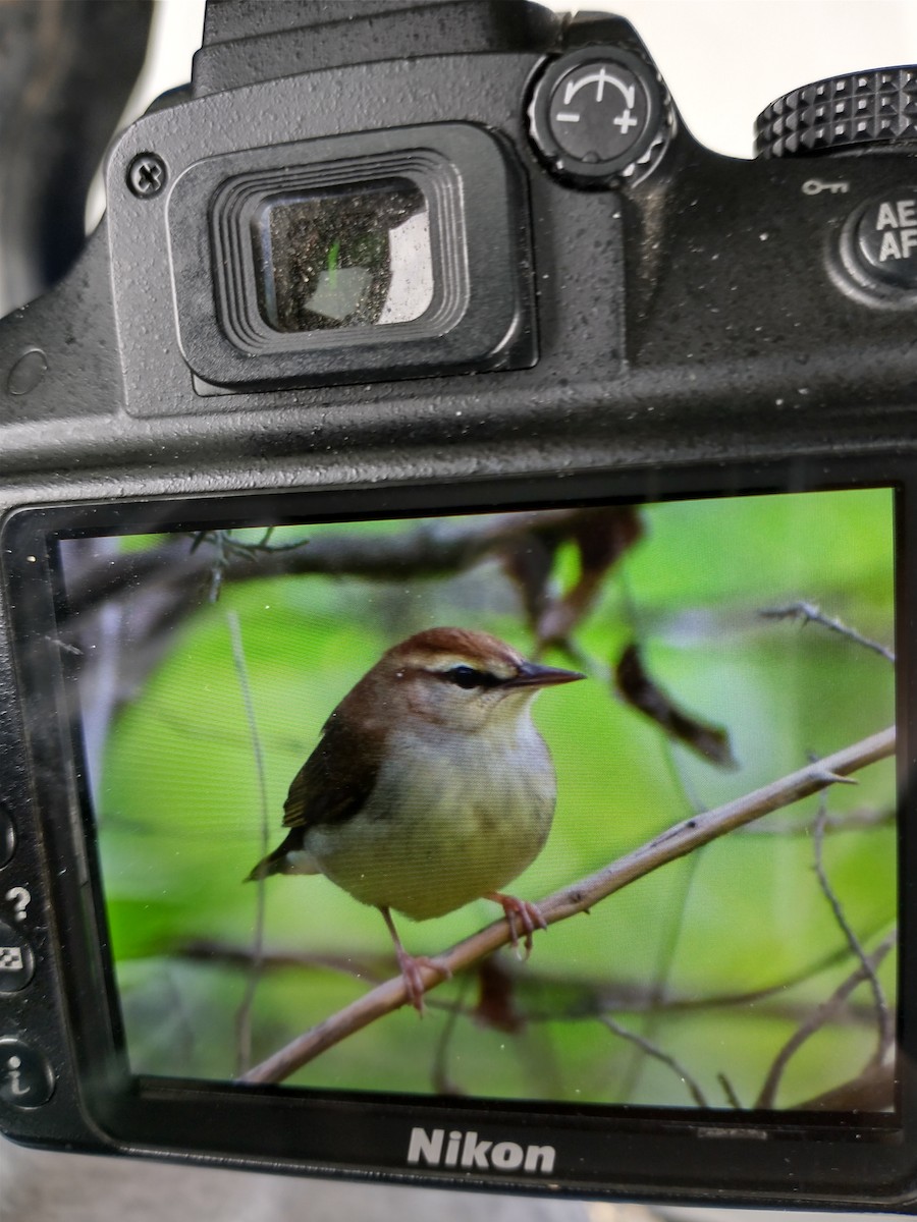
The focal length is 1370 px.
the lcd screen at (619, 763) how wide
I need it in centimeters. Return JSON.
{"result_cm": 6.0}
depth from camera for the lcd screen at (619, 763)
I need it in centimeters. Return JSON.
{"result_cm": 9.9}
